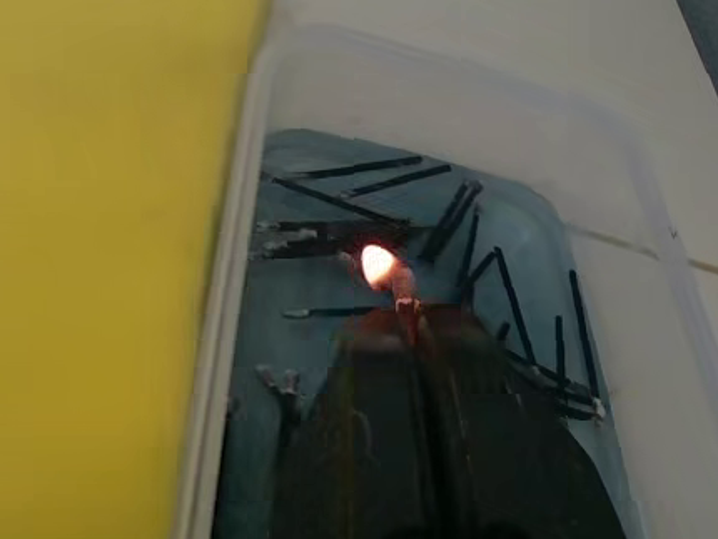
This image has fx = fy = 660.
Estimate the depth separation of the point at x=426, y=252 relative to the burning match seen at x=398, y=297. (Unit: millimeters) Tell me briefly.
Approximately 139 millimetres.
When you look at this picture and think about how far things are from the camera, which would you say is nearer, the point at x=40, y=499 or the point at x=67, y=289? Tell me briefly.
Should be the point at x=40, y=499.
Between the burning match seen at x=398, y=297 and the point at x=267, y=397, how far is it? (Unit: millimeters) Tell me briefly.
Best guess: 104 millimetres.
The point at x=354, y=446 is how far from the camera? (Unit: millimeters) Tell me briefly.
About 65 millimetres.
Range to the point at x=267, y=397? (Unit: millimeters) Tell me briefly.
196 millimetres or so.
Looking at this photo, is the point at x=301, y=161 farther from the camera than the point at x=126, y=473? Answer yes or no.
Yes.
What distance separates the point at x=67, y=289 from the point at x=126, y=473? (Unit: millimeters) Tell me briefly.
Just about 57 millimetres.
